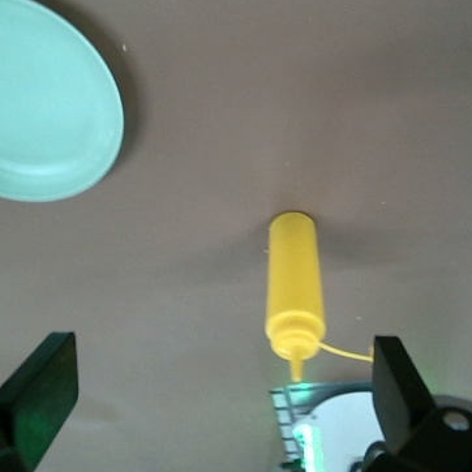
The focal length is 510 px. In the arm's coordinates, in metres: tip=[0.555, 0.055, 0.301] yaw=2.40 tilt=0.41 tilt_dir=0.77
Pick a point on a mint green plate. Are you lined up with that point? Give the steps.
Mint green plate: at (1, 94)
Spot straight below the gripper: (256, 51)
Gap right in the image ≈ -0.227 m
Gap up in the image ≈ -0.037 m
Image right, in the arm's axes = (cos(yaw), sin(yaw)) = (cos(2.40), sin(2.40)) = (-0.737, 0.675)
Image up, in the arm's axes = (-sin(yaw), cos(yaw)) = (-0.675, -0.737)
Move = gap right × image right + gap up × image up = -0.227 × (-0.737, 0.675) + (-0.037) × (-0.675, -0.737) = (0.192, -0.126) m
New position = tip + move = (0.555, 0.055) + (0.192, -0.126) = (0.747, -0.071) m
Distance to move = √(0.192² + (-0.126)²) = 0.230 m
Lined up (within 0.02 m)? 0.230 ≥ 0.02, so no
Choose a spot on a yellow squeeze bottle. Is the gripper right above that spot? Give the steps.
Yellow squeeze bottle: at (296, 284)
Spot straight below the gripper: (256, 51)
Gap right in the image ≈ 0.035 m
Gap up in the image ≈ -0.173 m
Image right, in the arm's axes = (cos(yaw), sin(yaw)) = (cos(2.40), sin(2.40)) = (-0.737, 0.675)
Image up, in the arm's axes = (-sin(yaw), cos(yaw)) = (-0.675, -0.737)
Move = gap right × image right + gap up × image up = 0.035 × (-0.737, 0.675) + (-0.173) × (-0.675, -0.737) = (0.091, 0.151) m
New position = tip + move = (0.555, 0.055) + (0.091, 0.151) = (0.646, 0.206) m
Distance to move = √(0.091² + 0.151²) = 0.176 m
Lined up (within 0.02 m)? 0.176 ≥ 0.02, so no
